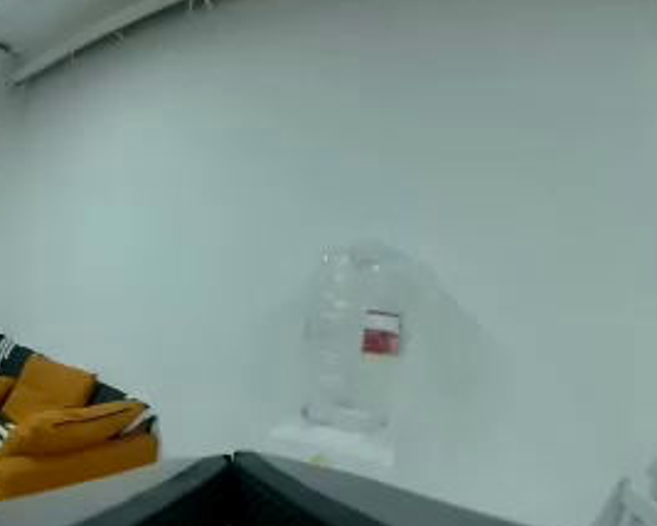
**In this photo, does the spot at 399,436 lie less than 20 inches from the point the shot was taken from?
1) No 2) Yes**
1

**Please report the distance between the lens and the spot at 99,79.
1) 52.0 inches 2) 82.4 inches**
2

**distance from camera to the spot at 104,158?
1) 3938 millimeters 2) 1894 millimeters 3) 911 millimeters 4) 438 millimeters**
2

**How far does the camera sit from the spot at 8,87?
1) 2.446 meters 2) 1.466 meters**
1

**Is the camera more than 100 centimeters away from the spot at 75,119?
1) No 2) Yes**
2

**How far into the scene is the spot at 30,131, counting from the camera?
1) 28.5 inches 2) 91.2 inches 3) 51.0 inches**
2

